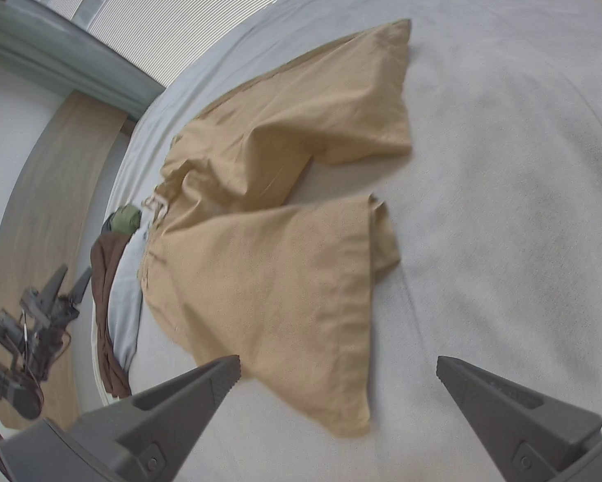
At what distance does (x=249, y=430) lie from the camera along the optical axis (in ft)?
0.548

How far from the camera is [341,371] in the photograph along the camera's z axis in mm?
116

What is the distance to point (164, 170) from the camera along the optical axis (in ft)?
1.018

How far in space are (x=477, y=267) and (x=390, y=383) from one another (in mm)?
97

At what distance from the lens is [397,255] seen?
0.446 ft

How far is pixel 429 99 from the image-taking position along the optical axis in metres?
0.147

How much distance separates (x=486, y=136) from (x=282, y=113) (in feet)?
0.521

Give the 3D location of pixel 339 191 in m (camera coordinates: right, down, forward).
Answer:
(0.032, -0.042, 0.177)

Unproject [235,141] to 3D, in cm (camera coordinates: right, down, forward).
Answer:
(-9.1, -13.3, 27.5)

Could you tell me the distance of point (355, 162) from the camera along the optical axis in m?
0.175

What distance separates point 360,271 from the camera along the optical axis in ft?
0.419

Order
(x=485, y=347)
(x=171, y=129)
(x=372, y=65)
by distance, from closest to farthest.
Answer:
(x=485, y=347)
(x=372, y=65)
(x=171, y=129)

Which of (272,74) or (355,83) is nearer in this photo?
(355,83)

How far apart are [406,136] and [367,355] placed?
0.556 feet

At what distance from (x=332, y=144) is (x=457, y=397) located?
0.185 metres

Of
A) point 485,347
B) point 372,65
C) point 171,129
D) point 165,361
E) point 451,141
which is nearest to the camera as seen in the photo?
point 485,347

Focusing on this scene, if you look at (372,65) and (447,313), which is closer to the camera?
(447,313)

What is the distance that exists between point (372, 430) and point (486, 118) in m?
0.254

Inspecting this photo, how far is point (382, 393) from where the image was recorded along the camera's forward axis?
4.63 inches

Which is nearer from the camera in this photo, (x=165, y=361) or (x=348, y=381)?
(x=348, y=381)

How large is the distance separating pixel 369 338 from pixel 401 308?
3.0 centimetres

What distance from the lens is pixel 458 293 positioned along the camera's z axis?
0.355 feet

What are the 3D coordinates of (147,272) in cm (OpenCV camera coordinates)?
(-26.9, 5.1, 33.5)
